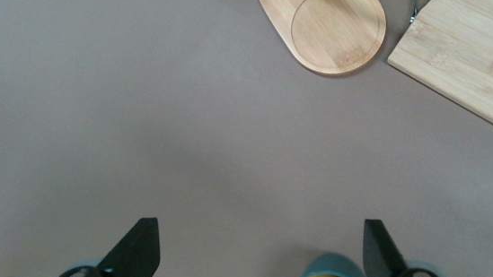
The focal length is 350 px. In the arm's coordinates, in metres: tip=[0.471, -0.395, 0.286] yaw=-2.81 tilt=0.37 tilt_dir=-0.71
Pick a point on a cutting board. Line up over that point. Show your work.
Cutting board: at (451, 47)
Where the gripper would land: (320, 207)
Gap right in the image ≈ 0.173 m
Gap up in the image ≈ 0.192 m
Image right, in the arm's axes = (cos(yaw), sin(yaw)) = (cos(-2.81), sin(-2.81)) = (-0.946, -0.326)
Image up, in the arm's axes = (-sin(yaw), cos(yaw)) = (0.326, -0.946)
Move = gap right · image right + gap up · image up = 0.173 · (-0.946, -0.326) + 0.192 · (0.326, -0.946) = (-0.101, -0.238) m
Target = tip + move = (0.471, -0.395) + (-0.101, -0.238) = (0.370, -0.633) m
Distance to move = √((-0.101)² + (-0.238)²) = 0.259 m
Lined up already (within 0.02 m)? 0.259 ≥ 0.02, so no
